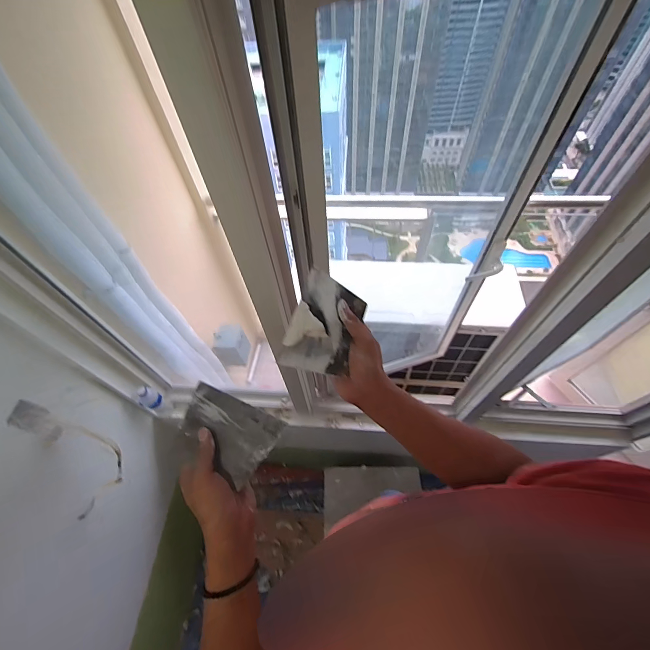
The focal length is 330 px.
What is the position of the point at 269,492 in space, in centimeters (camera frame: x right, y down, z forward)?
(-31.4, 95.2, 190.5)

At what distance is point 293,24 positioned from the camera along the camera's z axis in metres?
0.369

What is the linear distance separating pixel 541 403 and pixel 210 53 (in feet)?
4.507

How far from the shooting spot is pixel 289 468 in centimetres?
194.9

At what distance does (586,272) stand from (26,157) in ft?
3.689

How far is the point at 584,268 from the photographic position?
56.5cm

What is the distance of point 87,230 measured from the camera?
893 millimetres

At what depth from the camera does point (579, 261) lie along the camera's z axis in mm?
573

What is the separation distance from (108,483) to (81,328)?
460mm

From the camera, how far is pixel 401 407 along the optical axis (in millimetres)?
437

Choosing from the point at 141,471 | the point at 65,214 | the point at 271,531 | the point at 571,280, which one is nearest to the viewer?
the point at 571,280

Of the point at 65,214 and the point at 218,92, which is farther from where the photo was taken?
the point at 65,214

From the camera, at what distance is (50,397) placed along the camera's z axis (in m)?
0.876

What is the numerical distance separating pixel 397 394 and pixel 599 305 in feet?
1.567

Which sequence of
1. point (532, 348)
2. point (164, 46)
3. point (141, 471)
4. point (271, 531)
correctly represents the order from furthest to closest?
point (271, 531) > point (141, 471) > point (532, 348) > point (164, 46)

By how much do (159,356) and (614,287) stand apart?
1.310m

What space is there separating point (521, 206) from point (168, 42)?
2.368ft

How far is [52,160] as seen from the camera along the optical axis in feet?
2.554

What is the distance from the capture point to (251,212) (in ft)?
1.633

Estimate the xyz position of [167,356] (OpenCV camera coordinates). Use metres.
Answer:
(-0.600, 0.121, 1.278)

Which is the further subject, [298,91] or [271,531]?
[271,531]

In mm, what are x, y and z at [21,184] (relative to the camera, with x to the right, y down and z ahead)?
(-651, -300, 718)
